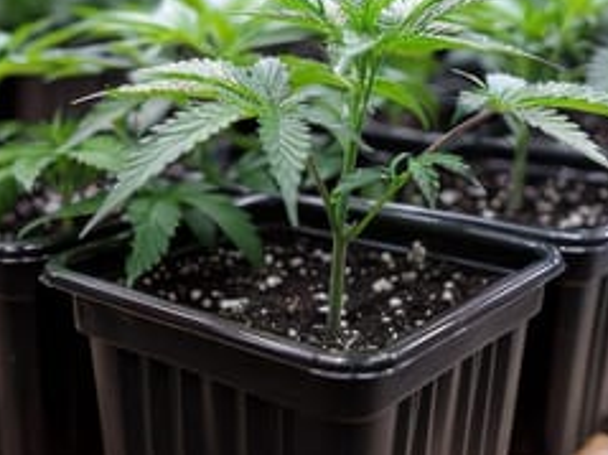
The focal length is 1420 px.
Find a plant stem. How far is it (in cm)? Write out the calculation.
Pixel: (337, 283)
Edges: (334, 334), (339, 235)
Span in the image = sqrt((339 - 334)^2 + (334 - 235)^2) = 99 px
Real span: about 3.1 cm
Depth = focal length * real span / span in the image = 1420 * 3.1 / 99 = 44.5 cm
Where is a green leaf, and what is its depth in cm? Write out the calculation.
Pixel: (166, 148)
Edges: (85, 230), (237, 105)
Span in the image = sqrt((237 - 85)^2 + (230 - 105)^2) = 197 px
Real span: about 5.6 cm
Depth = focal length * real span / span in the image = 1420 * 5.6 / 197 = 40.4 cm
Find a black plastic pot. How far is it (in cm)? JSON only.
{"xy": [594, 308], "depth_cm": 51.5}
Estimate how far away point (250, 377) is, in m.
0.413
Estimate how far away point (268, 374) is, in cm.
40.7
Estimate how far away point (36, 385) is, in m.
0.495
